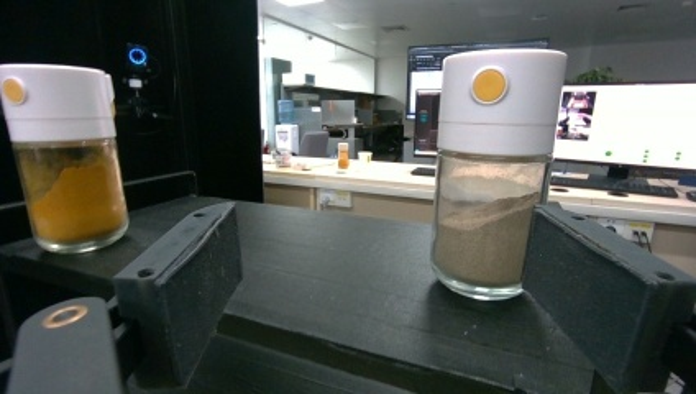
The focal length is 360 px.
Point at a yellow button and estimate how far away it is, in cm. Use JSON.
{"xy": [489, 87], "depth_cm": 15.9}
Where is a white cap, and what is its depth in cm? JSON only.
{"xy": [56, 96], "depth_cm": 20.1}
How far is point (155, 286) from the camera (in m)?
0.06
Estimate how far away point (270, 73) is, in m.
5.07
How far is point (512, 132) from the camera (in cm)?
16.0
